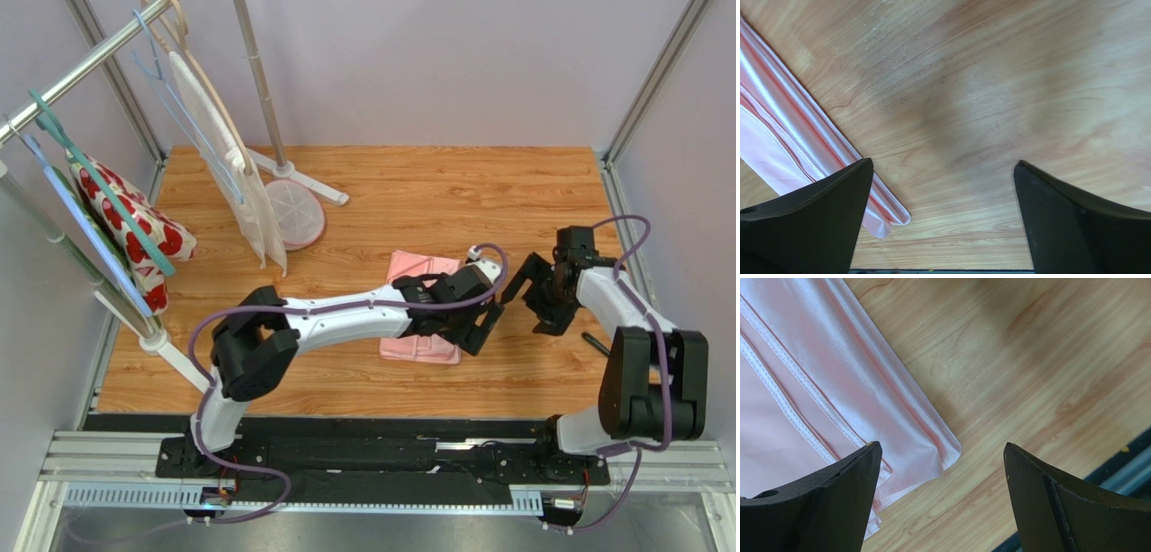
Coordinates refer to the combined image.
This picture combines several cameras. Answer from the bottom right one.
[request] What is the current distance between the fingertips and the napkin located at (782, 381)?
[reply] 13.9 centimeters
